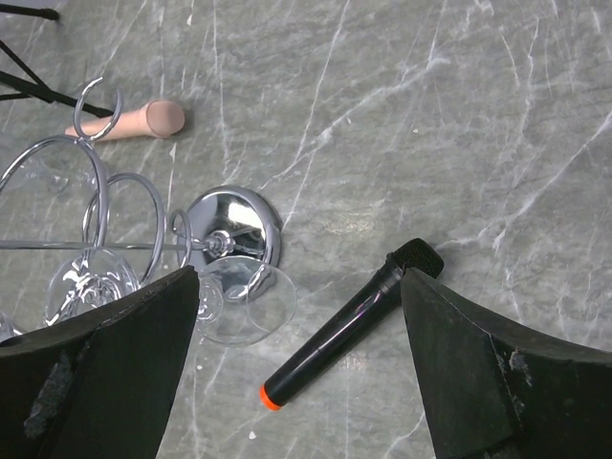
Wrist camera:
> Which one is farther, camera-wise: pixel <32, 77> or pixel <374, 375>?
A. pixel <374, 375>
B. pixel <32, 77>
B.
> Which one is farther, camera-wise: pixel <466, 45> or pixel <143, 376>?
A. pixel <143, 376>
B. pixel <466, 45>
B.
> Which one is farther, camera-wise: pixel <216, 96> or pixel <313, 205>?
A. pixel <216, 96>
B. pixel <313, 205>
A.
> Depth to pixel <265, 172>, please.
A. 96 centimetres
B. 198 centimetres
C. 47 centimetres
C.
> How far is pixel <216, 96> located from pixel <265, 172>?
A. 14 centimetres
B. 2 centimetres
C. 3 centimetres
D. 7 centimetres
A.
